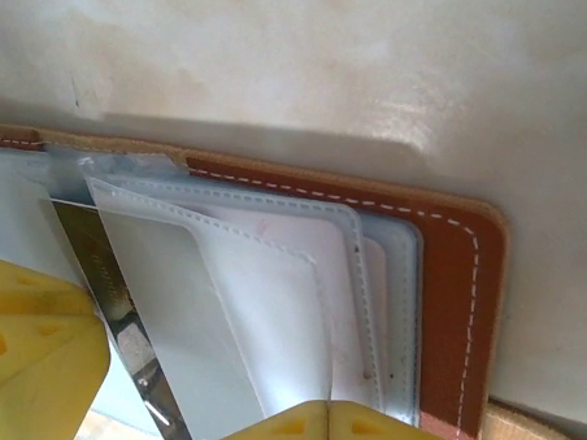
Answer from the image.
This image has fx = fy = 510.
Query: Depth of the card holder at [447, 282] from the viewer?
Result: The depth of the card holder at [447, 282] is 7.6 cm.
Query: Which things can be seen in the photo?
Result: A brown wallet with white stitching, clear plastic sleeves, yellow gripper fingers and a pale surface are in view.
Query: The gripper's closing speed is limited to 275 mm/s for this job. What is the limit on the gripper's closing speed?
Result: 275 mm/s
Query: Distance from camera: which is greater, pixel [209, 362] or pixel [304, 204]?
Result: As for pixel [209, 362] and pixel [304, 204], the farther away is pixel [209, 362].
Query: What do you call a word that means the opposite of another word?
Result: An antonym
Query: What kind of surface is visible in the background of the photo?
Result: It is a smooth, pale, cream-coloured surface with a mottled look.
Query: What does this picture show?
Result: An open reddish-brown wallet with clear plastic card sleeves lies on a pale surface, with yellow gripper fingers at the edge of the view.
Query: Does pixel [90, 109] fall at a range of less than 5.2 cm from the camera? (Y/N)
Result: N
